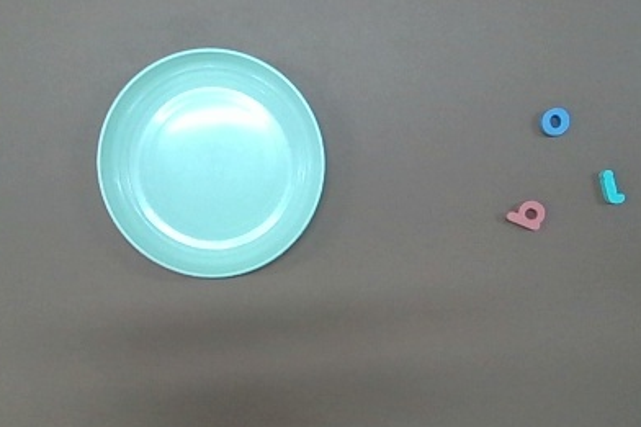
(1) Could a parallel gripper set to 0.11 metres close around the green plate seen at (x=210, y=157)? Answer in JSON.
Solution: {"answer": false}
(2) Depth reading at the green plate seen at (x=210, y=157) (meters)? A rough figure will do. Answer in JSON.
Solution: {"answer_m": 0.57}
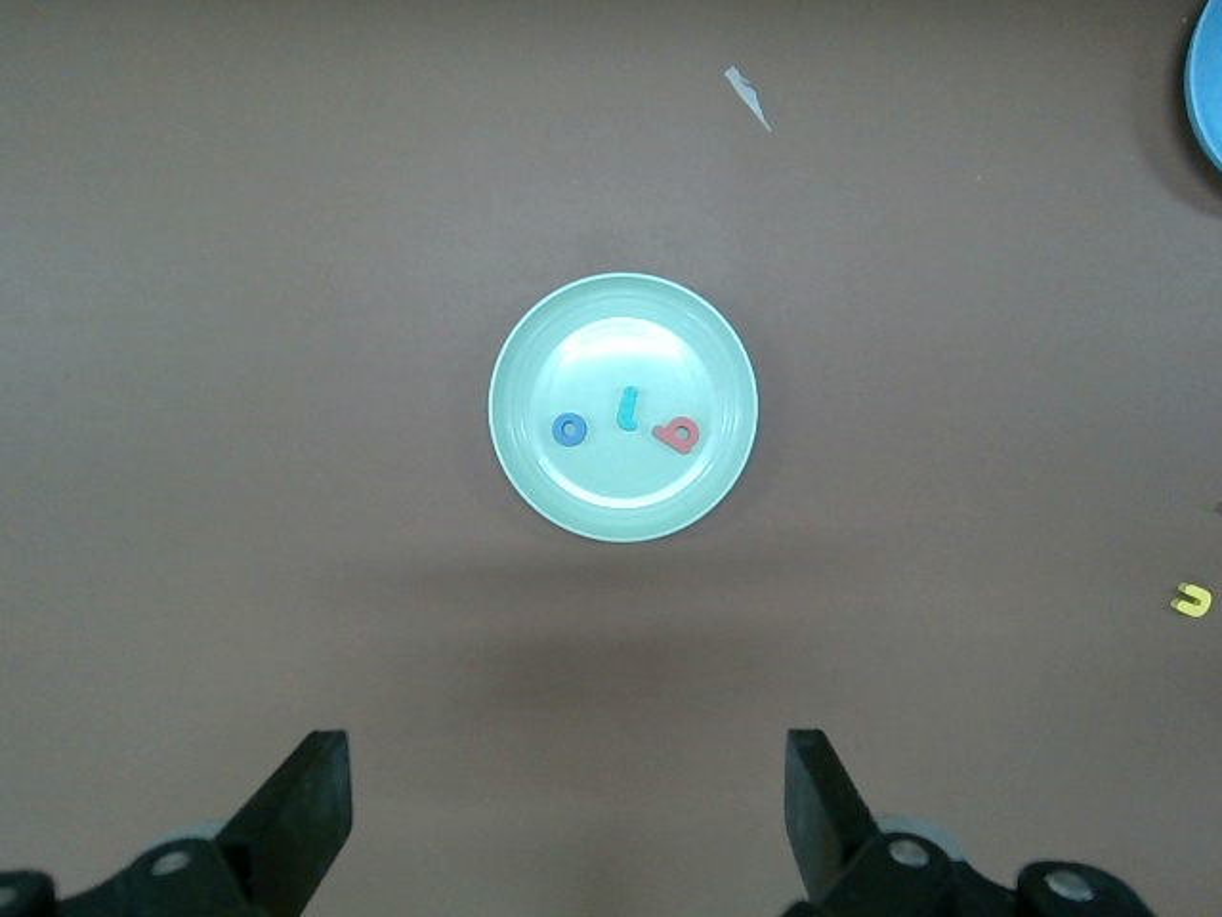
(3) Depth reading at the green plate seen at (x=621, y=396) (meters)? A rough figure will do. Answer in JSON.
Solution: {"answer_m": 0.56}
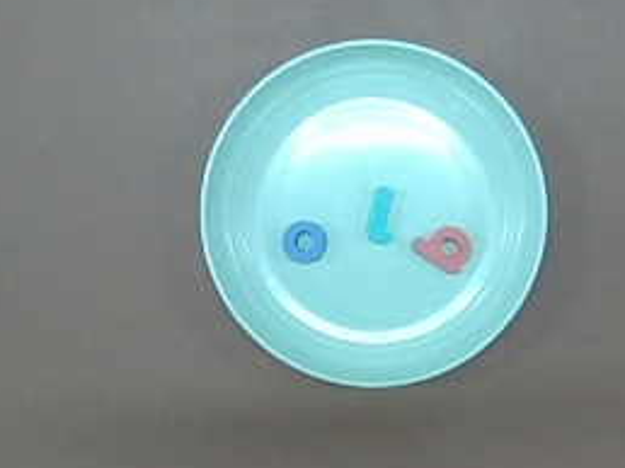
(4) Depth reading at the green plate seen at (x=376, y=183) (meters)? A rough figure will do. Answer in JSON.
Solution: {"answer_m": 0.56}
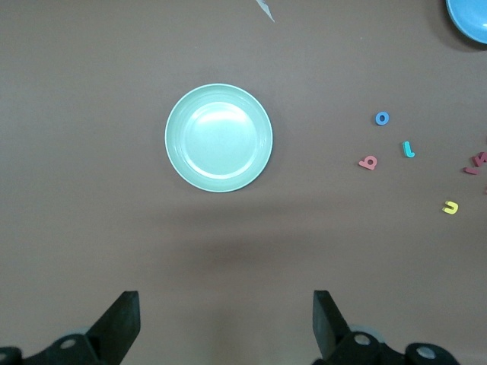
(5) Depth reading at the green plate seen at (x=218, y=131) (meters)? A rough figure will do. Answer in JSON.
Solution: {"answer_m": 0.56}
